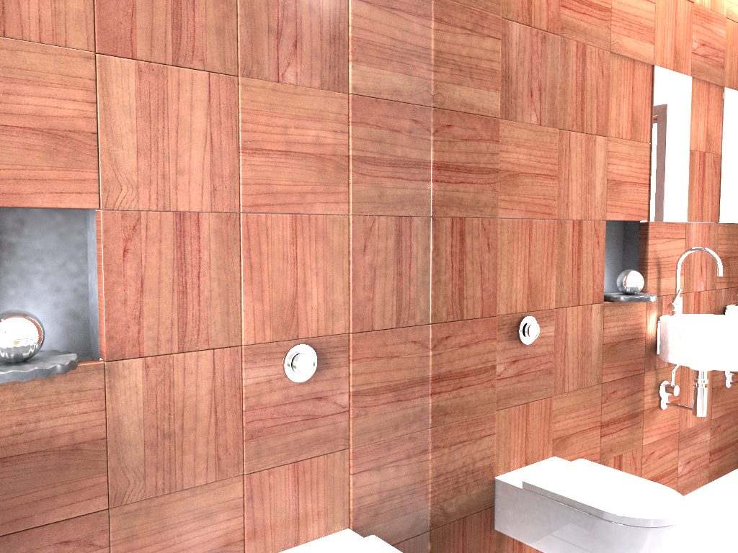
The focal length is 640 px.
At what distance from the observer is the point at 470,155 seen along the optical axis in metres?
1.75

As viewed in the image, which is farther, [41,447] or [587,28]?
[587,28]

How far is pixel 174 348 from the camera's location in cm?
143

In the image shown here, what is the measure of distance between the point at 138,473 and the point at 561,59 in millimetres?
1350

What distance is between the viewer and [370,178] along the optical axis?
1.73 meters

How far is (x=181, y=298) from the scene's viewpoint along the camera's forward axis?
1437 millimetres

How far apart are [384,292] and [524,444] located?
21.4 inches

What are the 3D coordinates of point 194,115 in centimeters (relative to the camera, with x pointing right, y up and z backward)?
(-39, 36, -143)

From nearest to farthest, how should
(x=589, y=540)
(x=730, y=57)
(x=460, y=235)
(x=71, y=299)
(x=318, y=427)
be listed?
1. (x=730, y=57)
2. (x=71, y=299)
3. (x=589, y=540)
4. (x=318, y=427)
5. (x=460, y=235)

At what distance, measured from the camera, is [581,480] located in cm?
151

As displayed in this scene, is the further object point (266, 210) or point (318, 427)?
point (318, 427)

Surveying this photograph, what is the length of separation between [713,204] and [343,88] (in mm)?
921

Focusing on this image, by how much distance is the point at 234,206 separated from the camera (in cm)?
150

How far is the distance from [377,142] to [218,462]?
36.2 inches

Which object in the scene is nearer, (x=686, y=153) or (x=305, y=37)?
(x=686, y=153)

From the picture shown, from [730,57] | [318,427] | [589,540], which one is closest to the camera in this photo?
[730,57]

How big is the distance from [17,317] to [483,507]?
126cm

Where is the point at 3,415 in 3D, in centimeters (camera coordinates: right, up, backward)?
(-70, -27, -123)

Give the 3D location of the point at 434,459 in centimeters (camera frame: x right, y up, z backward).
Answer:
(20, -55, -192)

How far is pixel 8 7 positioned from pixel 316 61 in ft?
2.25

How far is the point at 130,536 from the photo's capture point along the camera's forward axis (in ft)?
4.58

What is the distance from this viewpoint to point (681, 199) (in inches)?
51.2

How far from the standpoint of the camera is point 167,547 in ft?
4.75
